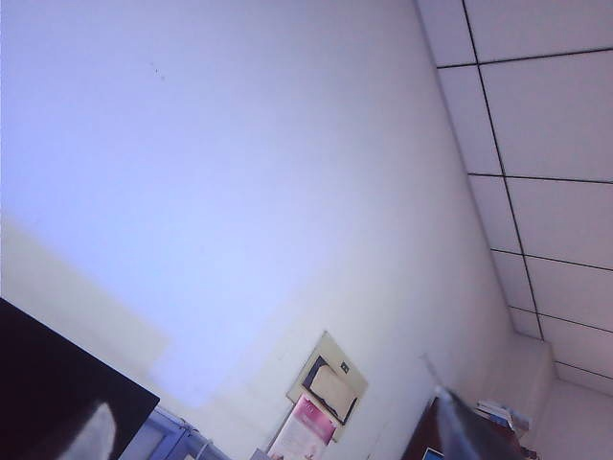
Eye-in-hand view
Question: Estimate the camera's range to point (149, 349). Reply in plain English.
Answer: The photo places point (149, 349) at a depth of 1003 millimeters.

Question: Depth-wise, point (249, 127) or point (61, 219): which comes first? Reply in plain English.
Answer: Comparing how far point (249, 127) and point (61, 219) are from the camera, the nearer is point (61, 219).

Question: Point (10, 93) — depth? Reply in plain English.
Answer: The distance from the camera to point (10, 93) comes out to 752 millimeters.

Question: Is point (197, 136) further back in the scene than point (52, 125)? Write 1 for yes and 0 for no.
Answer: 1

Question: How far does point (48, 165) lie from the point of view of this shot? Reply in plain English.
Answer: Seen from the camera, point (48, 165) lies at a depth of 811 millimeters.

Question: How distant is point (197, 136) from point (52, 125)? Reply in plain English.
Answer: The real-world distance between point (52, 125) and point (197, 136) is approximately 308 millimeters.

